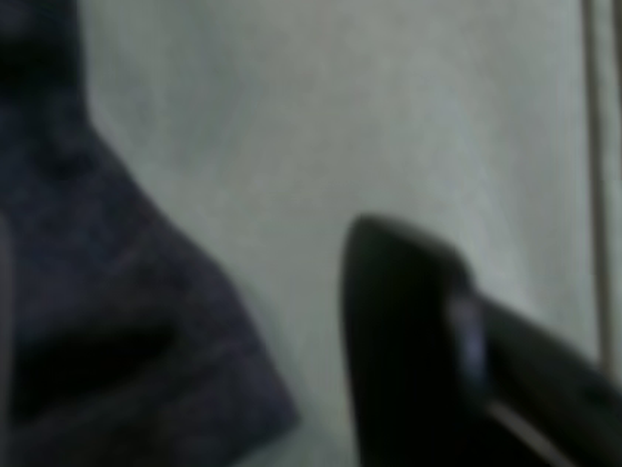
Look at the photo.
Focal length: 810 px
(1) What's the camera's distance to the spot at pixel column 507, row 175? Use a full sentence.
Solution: In this image, the depth of the spot at pixel column 507, row 175 is roughly 7.0 in.
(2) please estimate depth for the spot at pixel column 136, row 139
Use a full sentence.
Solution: The range from the camera to the spot at pixel column 136, row 139 is 6.8 in.
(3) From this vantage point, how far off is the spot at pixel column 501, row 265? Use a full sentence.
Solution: From the look of it, the spot at pixel column 501, row 265 is 6.8 in from the camera.
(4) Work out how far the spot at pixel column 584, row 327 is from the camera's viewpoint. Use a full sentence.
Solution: In this image, the depth of the spot at pixel column 584, row 327 is roughly 6.7 in.
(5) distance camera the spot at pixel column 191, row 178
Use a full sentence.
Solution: The spot at pixel column 191, row 178 is at a depth of 6.7 in.
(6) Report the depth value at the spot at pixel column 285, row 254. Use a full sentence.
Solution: Measured from the camera, the spot at pixel column 285, row 254 is 6.6 in away.
